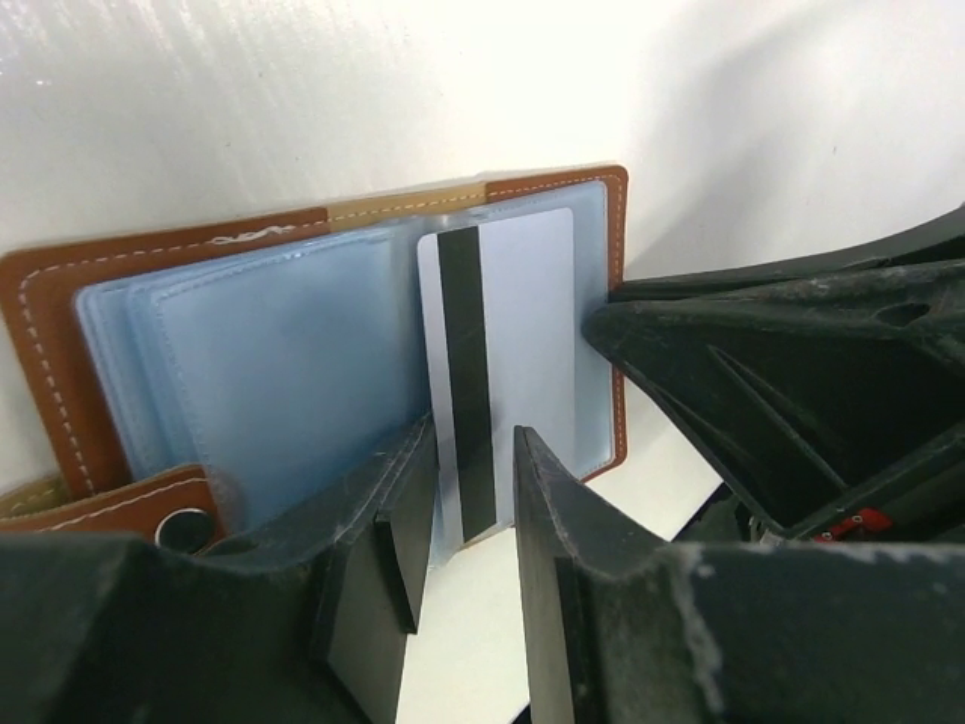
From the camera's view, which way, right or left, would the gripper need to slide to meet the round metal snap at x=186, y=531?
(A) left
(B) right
(A) left

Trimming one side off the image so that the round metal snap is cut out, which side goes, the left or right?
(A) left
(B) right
(A) left

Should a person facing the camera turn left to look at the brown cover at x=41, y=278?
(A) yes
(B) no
(B) no

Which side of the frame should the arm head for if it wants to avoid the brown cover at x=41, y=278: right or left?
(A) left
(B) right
(B) right

